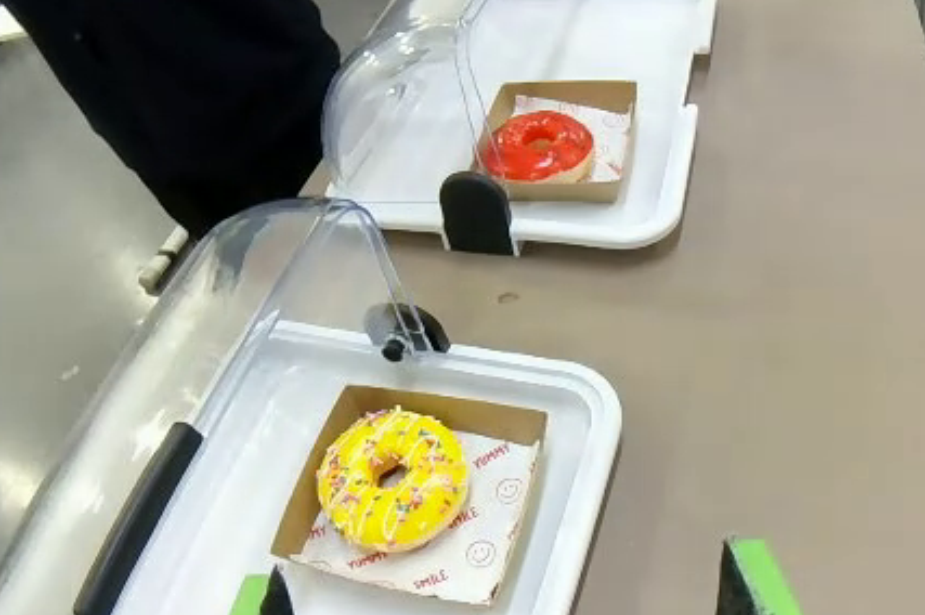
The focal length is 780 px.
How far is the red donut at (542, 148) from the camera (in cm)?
65.3
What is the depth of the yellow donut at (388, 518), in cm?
47.8
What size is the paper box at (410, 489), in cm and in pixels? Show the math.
Real size ≈ 14.5 cm
Opposite edges: (305, 468), (528, 513)
Size in pixels = sqrt((528 - 305)^2 + (513 - 468)^2) = 227 px
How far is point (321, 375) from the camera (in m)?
0.557
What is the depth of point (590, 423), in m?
0.483
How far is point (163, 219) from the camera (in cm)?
221.6
